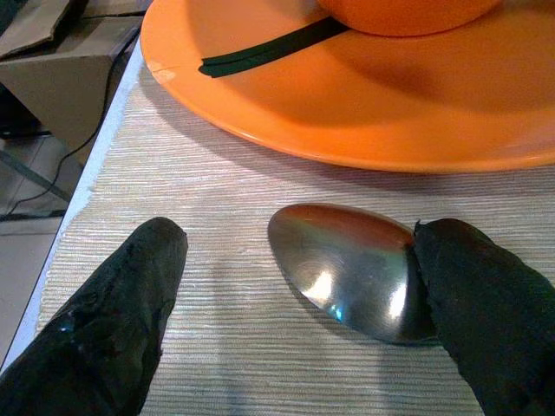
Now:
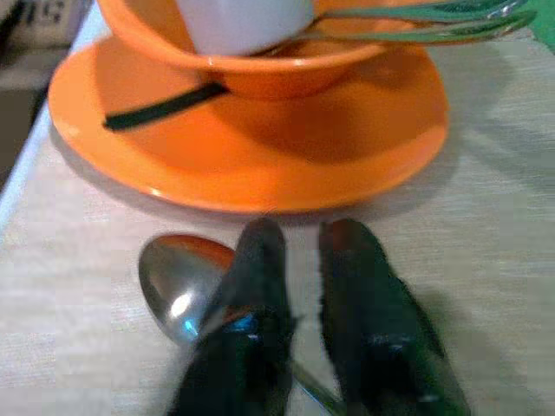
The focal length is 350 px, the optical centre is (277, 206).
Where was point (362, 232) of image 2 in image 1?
on the gripper
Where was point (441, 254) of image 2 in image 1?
out of view
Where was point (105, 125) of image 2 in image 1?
[202, 68]
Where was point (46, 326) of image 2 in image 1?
hidden
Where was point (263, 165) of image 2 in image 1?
[403, 115]
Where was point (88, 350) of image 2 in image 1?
[198, 332]
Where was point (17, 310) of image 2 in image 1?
hidden
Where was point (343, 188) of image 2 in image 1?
[533, 142]
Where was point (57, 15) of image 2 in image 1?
out of view
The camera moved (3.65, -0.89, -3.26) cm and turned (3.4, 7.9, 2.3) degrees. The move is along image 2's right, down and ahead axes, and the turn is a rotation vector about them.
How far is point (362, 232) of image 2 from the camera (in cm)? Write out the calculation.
Match in image 1: it moves with the camera, so can't triangulate
Estimated depth ≈ 9.0 cm
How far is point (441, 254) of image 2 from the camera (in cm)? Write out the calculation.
Match in image 1: out of view, so can't triangulate
Estimated depth ≈ 15.2 cm
